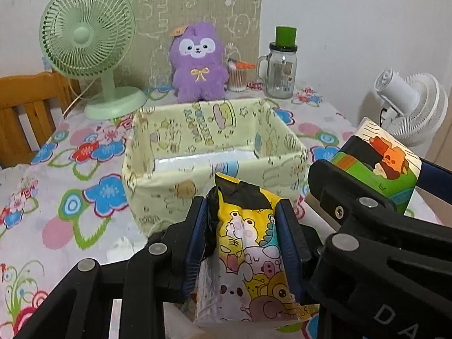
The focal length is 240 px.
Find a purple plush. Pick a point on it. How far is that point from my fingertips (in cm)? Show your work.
Where the fingertips would meet: at (239, 204), depth ≈ 13.1 cm
Purple plush: at (197, 63), depth ≈ 55.7 cm
Forward = object depth − fingertip depth = 55.7 − 13.1 = 42.6 cm
Right of the fingertips ≈ -10.0 cm
Down from the fingertips ≈ -22.2 cm
Total distance = √(forward² + right² + down²) = √(42.6² + (-10.0)² + (-22.2)²) = 49.1 cm
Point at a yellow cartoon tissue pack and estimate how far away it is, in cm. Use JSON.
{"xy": [252, 256], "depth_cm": 8.7}
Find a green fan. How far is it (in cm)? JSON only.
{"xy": [88, 40], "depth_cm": 36.9}
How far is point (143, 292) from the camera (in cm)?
5.1
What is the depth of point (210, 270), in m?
0.087
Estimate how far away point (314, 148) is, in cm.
43.4
